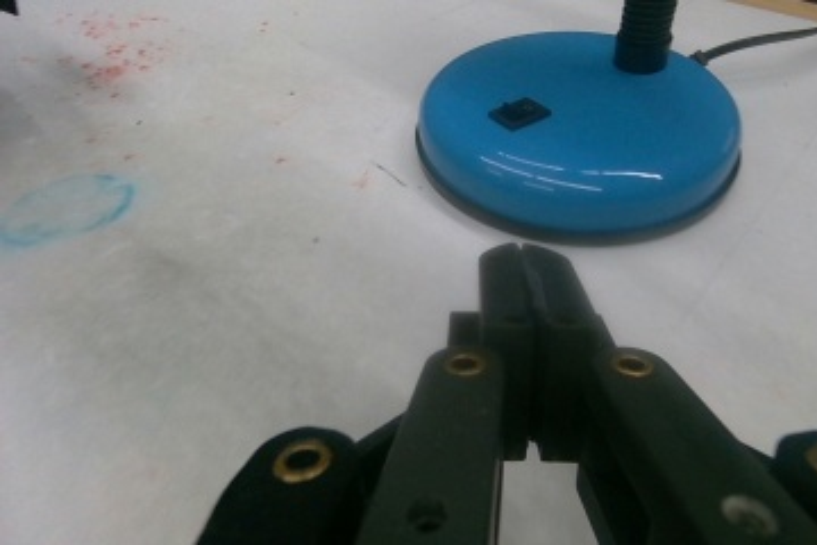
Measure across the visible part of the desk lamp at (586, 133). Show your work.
Physical size ≈ 13.1 cm
Opposite edges: (435, 181), (727, 90)
Apparent size = √((727 − 435)² + (181 − 90)²) = 306 px
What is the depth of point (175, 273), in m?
0.177
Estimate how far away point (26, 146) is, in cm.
23.4
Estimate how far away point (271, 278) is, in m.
0.175
